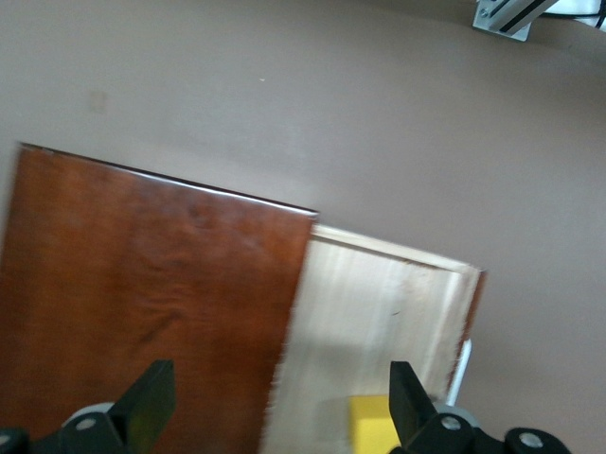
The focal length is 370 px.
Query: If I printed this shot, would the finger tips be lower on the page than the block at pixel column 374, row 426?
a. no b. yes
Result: a
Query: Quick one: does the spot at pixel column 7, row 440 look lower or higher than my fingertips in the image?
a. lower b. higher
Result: a
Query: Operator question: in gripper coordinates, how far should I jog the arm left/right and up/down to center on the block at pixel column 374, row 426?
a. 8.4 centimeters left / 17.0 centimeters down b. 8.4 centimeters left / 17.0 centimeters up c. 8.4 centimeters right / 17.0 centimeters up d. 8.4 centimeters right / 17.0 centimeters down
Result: d
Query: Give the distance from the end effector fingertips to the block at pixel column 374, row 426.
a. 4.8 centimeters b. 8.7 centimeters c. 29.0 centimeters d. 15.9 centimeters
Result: c
